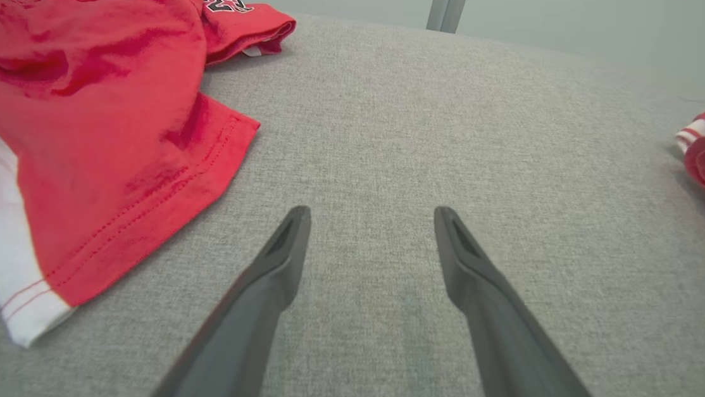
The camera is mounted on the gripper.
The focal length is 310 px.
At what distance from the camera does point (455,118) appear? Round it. 21 centimetres
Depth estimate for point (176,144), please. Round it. 15 centimetres
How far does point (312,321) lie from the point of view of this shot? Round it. 12 centimetres
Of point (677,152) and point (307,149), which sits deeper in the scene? point (677,152)
